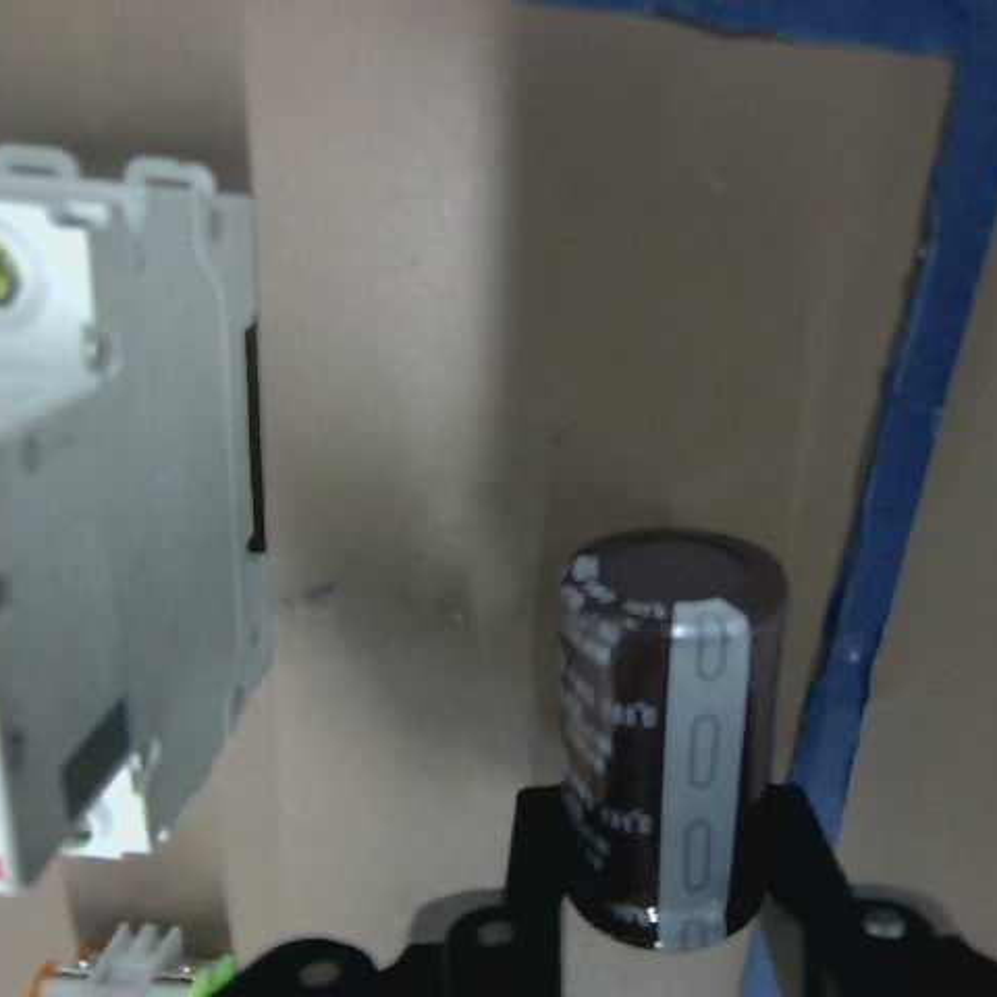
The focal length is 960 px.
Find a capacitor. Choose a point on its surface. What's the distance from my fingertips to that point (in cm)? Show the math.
Where the fingertips would meet: at (657, 846), depth ~ 16.0 cm
Capacitor: at (671, 613), depth ~ 11.4 cm
Forward = object depth - fingertip depth = 11.4 - 16.0 = -4.6 cm
Right of the fingertips ~ -0.2 cm
Down from the fingertips ~ -4.5 cm
Total distance = sqrt(forward**2 + right**2 + down**2) = sqrt((-4.6)**2 + (-0.2)**2 + (-4.5)**2) = 6.4 cm
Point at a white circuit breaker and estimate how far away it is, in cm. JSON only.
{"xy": [90, 561], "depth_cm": 9.5}
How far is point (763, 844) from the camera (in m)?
0.143
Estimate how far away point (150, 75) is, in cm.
12.6
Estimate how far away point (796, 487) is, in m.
0.142
